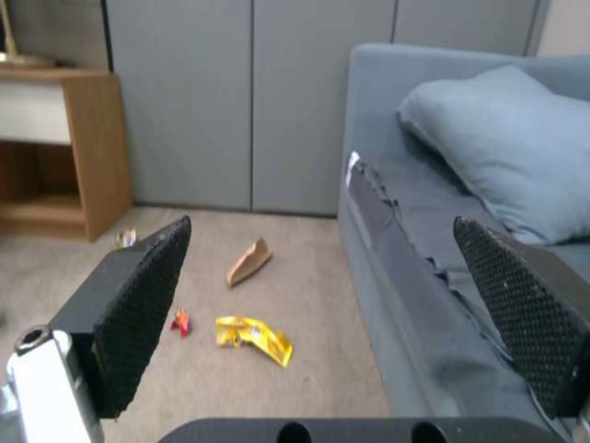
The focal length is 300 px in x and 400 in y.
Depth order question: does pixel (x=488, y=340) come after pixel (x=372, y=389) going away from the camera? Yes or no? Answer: no
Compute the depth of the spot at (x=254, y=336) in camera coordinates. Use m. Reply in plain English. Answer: The estimated depth of the spot at (x=254, y=336) from the camera is 0.712 meters.
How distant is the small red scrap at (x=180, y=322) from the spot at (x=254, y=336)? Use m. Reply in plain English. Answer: Straight-line distance, the spot at (x=254, y=336) to the small red scrap at (x=180, y=322): 0.201 meters.
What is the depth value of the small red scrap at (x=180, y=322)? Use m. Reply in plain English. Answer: The small red scrap at (x=180, y=322) appears at a camera distance of 0.761 meters.
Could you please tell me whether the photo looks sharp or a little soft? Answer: The photo looks a little soft and slightly blurry.
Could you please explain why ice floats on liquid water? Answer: Ice floats because it is less dense than liquid water.
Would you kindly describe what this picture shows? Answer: Two dark gripper fingers frame a room with a blue-grey sofa or bed and pillow on the right, a wooden piece of furniture on the left, grey panels behind, and several bits of litter on the floor, including a shiny yellow one.
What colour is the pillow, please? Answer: Light greyish blue
